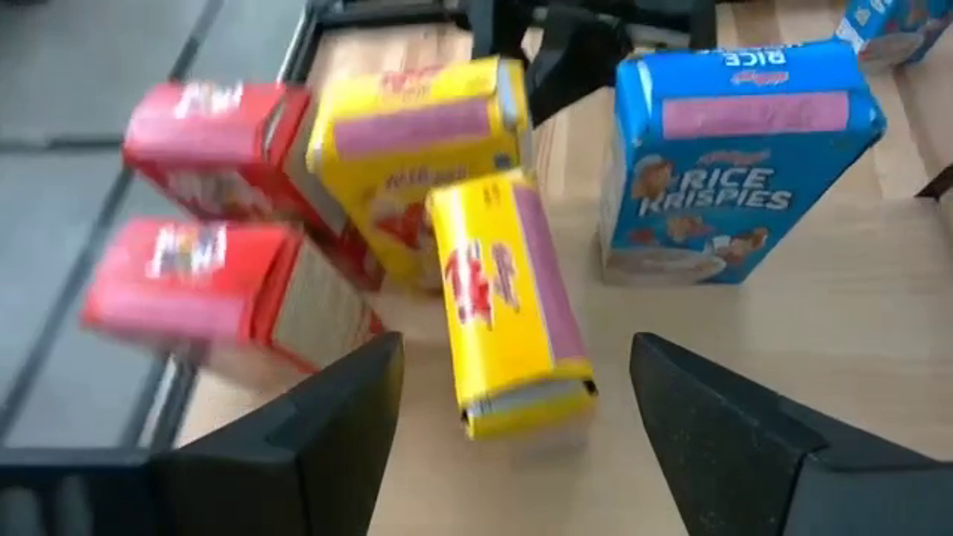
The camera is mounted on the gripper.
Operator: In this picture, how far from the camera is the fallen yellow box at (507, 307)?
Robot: 0.13 m.
